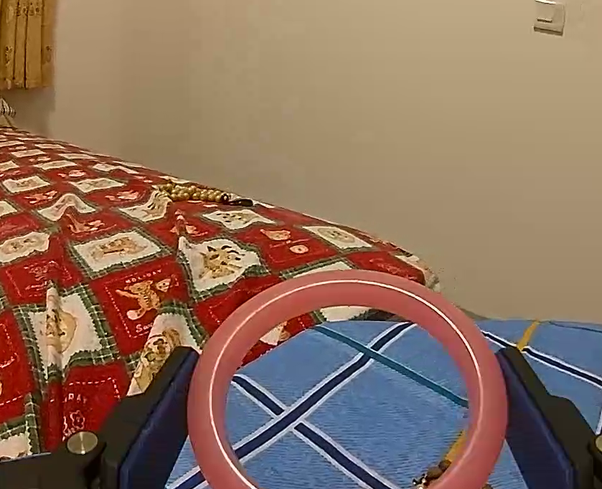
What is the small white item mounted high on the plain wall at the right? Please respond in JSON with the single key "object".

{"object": "light switch"}

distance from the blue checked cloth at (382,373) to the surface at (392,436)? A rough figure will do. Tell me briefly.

Somewhere around 0.05m.

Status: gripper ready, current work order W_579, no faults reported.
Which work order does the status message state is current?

Work order W_579

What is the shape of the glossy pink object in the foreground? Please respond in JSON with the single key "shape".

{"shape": "ring"}

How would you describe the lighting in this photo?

The scene is lit by a warm, somewhat dim indoor light.

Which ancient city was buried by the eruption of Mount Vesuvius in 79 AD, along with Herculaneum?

The ancient Roman city of Pompeii was buried by that eruption.

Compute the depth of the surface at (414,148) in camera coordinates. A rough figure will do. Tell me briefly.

Around 1.32m.

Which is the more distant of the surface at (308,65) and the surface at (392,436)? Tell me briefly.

Looks like the surface at (308,65).

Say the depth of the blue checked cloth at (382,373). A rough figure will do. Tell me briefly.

Looks like 0.26m.

